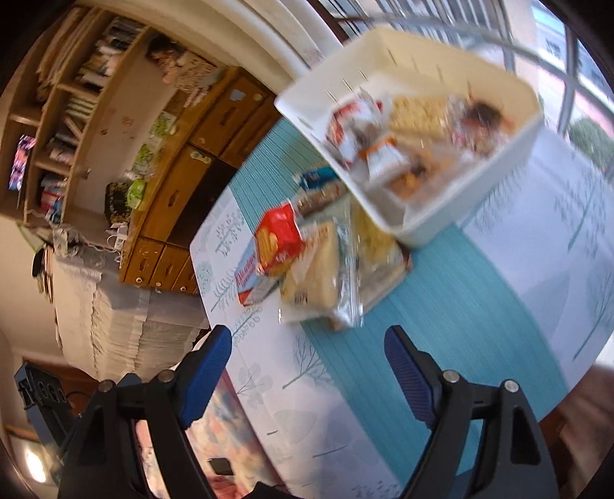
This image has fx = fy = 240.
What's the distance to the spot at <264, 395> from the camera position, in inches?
Roughly 13.0 in from the viewpoint.
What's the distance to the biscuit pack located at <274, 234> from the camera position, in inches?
Roughly 10.1 in from the viewpoint.
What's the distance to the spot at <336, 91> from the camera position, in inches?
Roughly 12.9 in from the viewpoint.
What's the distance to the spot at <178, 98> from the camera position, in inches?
Roughly 35.3 in from the viewpoint.
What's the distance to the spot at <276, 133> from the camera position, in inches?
Roughly 17.4 in from the viewpoint.
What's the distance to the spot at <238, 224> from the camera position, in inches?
Roughly 17.6 in from the viewpoint.
